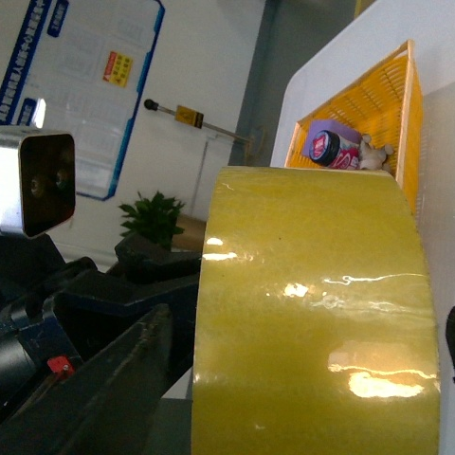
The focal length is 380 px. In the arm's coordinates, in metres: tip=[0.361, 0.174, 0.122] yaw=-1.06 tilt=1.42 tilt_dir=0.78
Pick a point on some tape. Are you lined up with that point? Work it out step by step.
Tape: at (315, 341)
Spot straight below the gripper: (308, 316)
Gap right in the image ≈ 0.011 m
Gap up in the image ≈ -0.013 m
Image right, in the arm's axes = (cos(yaw), sin(yaw)) = (cos(-1.06), sin(-1.06)) = (0.489, -0.872)
Image up, in the arm's axes = (-sin(yaw), cos(yaw)) = (0.872, 0.489)
Move = gap right × image right + gap up × image up = 0.011 × (0.489, -0.872) + (-0.013) × (0.872, 0.489) = (-0.006, -0.016) m
New position = tip + move = (0.361, 0.174) + (-0.006, -0.016) = (0.355, 0.158) m
Length of the move = √((-0.006)² + (-0.016)²) = 0.017 m
Lined up (within 0.02 m)? 0.017 < 0.02, so yes
